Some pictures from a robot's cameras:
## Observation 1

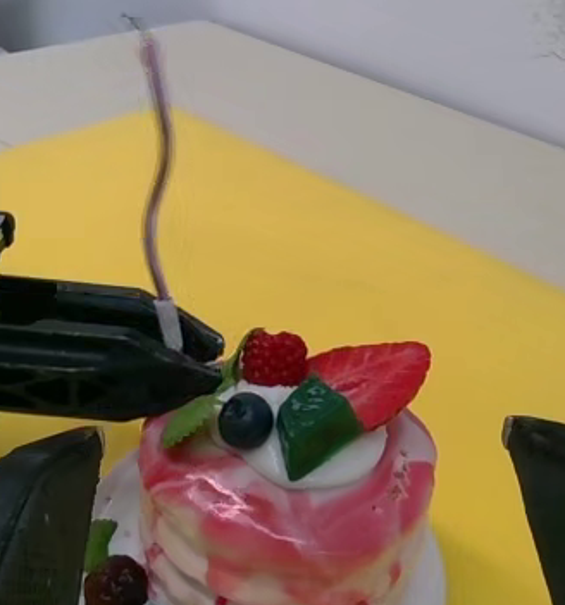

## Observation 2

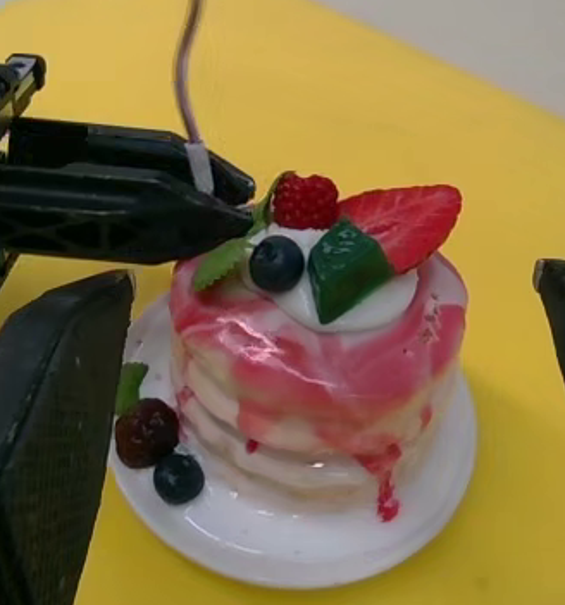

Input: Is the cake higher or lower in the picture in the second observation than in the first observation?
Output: higher
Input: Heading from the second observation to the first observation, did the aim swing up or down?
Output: up
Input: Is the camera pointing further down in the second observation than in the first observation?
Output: yes
